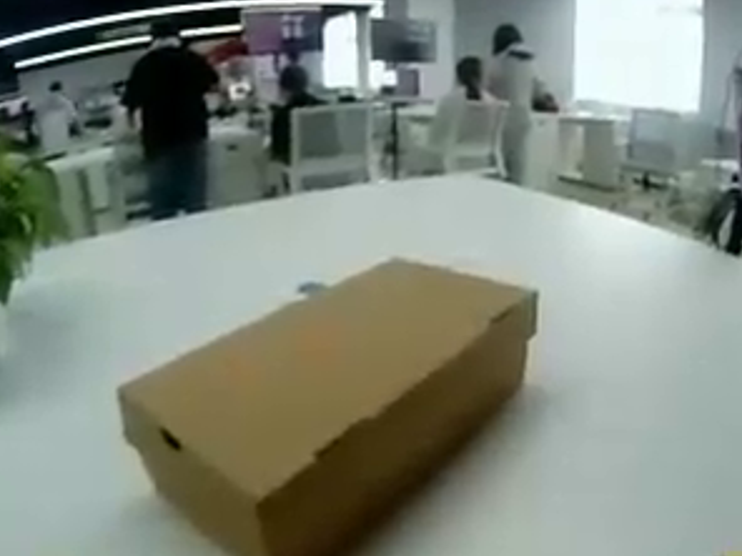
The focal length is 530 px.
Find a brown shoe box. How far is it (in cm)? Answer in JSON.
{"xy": [327, 406], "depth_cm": 29.7}
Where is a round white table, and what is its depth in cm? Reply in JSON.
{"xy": [597, 492], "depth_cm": 35.2}
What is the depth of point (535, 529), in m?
0.325
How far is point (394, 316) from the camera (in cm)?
40.1
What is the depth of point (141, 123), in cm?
241.9
